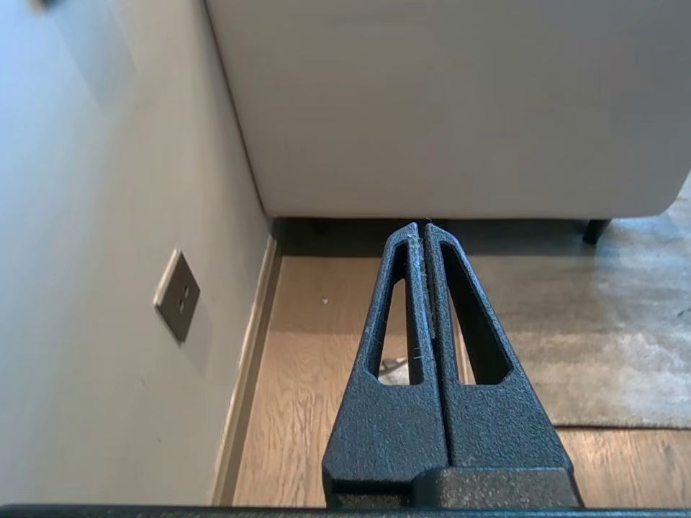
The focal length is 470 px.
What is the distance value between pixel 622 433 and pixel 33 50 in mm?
959

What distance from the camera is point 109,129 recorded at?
462mm

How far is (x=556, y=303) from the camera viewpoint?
3.182ft

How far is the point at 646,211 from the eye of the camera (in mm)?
909

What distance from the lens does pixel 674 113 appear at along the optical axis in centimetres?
74.7

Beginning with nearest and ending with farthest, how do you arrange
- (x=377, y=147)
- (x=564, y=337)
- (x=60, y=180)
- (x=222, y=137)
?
(x=60, y=180)
(x=222, y=137)
(x=377, y=147)
(x=564, y=337)

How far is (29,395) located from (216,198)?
1.385 ft

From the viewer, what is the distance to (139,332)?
519 millimetres

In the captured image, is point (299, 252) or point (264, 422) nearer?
point (264, 422)

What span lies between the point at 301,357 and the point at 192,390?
30.9cm

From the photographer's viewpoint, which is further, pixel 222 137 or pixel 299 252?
pixel 299 252

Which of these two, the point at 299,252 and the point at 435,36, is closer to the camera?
the point at 435,36

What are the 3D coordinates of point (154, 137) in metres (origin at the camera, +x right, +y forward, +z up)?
(-0.213, 0.545, 0.136)

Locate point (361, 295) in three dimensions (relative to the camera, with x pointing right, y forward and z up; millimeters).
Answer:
(37, 1028, -80)

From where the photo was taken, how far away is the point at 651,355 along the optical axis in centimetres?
87.6

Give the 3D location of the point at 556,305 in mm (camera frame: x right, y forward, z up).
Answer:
(449, 967, -99)

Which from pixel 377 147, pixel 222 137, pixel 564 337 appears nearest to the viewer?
pixel 222 137

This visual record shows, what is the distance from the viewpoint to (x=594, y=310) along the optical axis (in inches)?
37.50

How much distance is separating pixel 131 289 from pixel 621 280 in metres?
0.969

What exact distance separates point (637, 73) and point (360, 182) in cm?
49.3

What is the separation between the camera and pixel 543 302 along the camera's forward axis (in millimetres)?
975

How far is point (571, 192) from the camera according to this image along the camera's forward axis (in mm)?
887

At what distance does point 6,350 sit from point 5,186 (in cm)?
11.3
